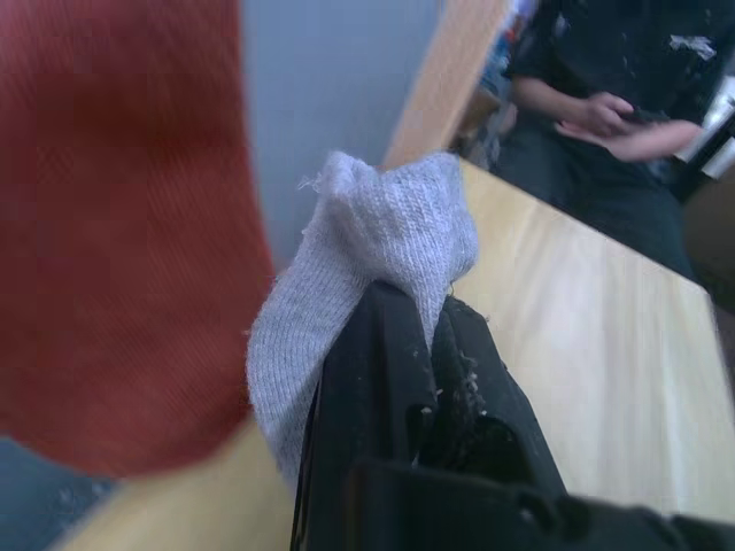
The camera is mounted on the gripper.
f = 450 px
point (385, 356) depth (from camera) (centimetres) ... 6.3
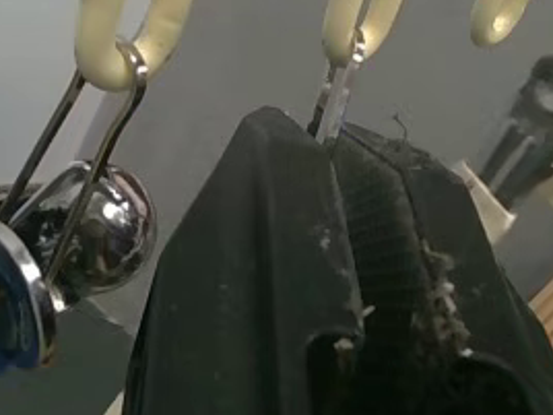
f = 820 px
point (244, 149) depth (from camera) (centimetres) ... 8.2
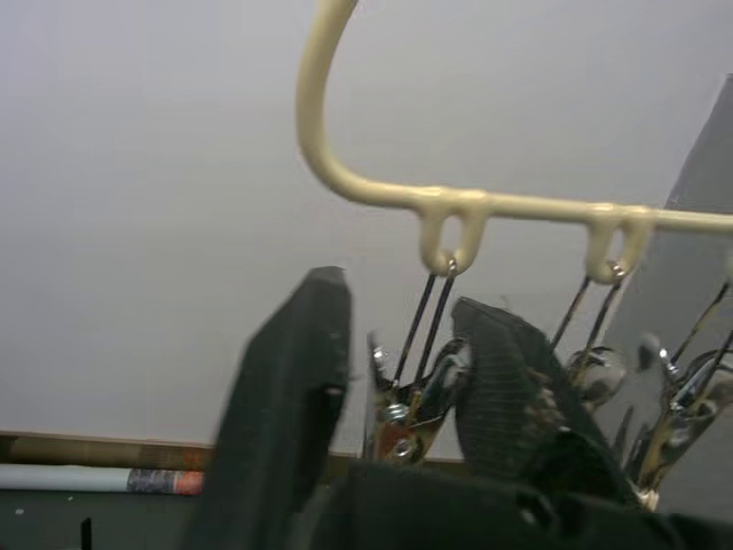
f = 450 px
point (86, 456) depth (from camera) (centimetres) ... 92.2
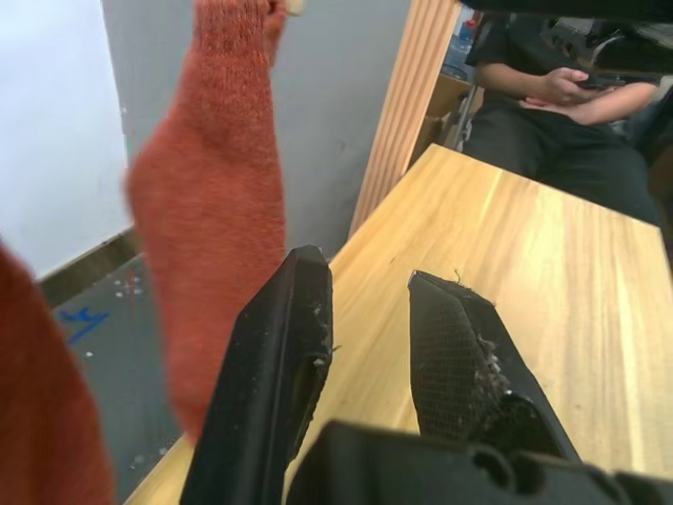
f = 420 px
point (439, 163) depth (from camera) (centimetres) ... 50.3
